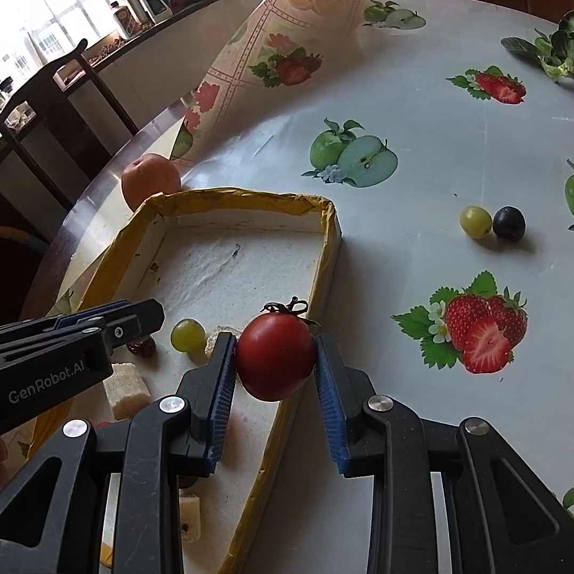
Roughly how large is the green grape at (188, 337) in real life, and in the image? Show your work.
Physical size: about 2.7 cm
Endpoints: (188, 318), (188, 354)
Apparent size = 354 - 318 = 36 px
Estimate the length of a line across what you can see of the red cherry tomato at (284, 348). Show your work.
Physical size: about 2.8 cm
Endpoints: (236, 348), (315, 349)
Apparent size = sqrt((315 - 236)^2 + (349 - 348)^2) = 79 px
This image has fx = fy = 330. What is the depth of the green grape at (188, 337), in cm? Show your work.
Depth = focal length * physical size / apparent size = 330 * 2.7 / 36 = 24.8 cm
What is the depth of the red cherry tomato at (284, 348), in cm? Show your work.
Depth = focal length * physical size / apparent size = 330 * 2.8 / 79 = 11.7 cm
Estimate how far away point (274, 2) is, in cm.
35.1
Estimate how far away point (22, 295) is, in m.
1.03
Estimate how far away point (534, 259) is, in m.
0.19
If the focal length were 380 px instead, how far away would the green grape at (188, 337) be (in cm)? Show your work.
Depth = focal length * physical size / apparent size = 380 * 2.7 / 36 = 28.5 cm
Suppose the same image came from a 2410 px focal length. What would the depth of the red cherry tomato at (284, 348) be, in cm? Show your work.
Depth = focal length * physical size / apparent size = 2410 * 2.8 / 79 = 85.4 cm
